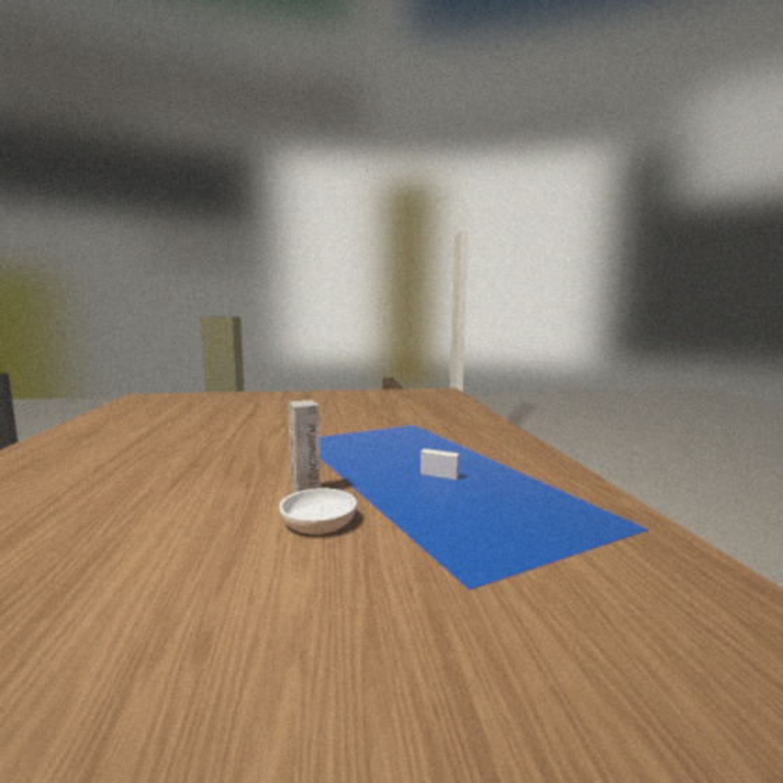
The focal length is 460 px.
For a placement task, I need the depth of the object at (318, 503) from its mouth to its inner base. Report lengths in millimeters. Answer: 16 millimeters
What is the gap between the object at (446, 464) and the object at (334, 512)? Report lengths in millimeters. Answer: 145 millimeters
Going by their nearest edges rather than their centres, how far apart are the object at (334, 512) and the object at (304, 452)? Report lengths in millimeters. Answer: 27 millimeters
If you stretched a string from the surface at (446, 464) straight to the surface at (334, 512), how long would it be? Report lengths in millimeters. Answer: 180 millimeters
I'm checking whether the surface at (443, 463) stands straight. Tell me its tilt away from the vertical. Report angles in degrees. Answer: 0°
